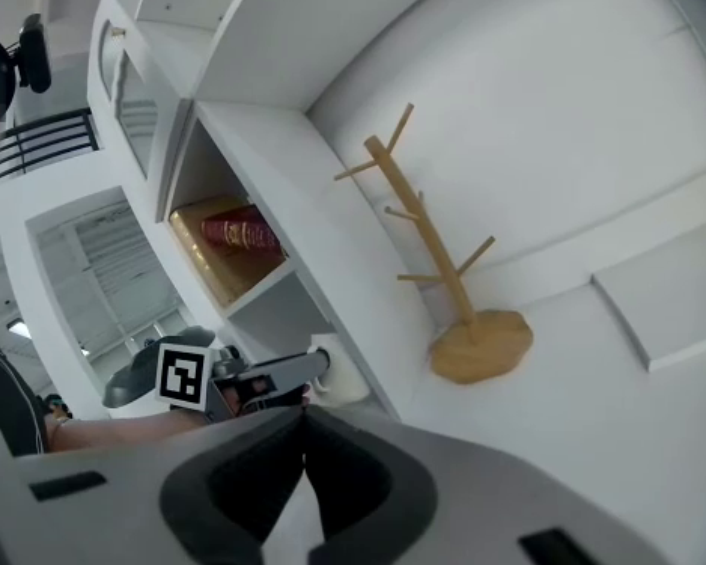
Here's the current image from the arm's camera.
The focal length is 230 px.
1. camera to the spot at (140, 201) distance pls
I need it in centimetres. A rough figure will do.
101
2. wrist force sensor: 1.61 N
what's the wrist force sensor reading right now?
the wrist force sensor reads 1.61 N.
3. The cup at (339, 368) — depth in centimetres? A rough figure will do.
28
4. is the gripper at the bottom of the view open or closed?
it looks closed, with the tips touching.
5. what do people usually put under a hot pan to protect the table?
a trivet
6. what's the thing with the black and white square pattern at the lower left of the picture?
it's a printed square marker tag attached to another gripper device.
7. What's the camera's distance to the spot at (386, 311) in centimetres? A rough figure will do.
33
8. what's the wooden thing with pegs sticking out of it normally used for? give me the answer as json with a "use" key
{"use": "hanging things like mugs or jewelry"}
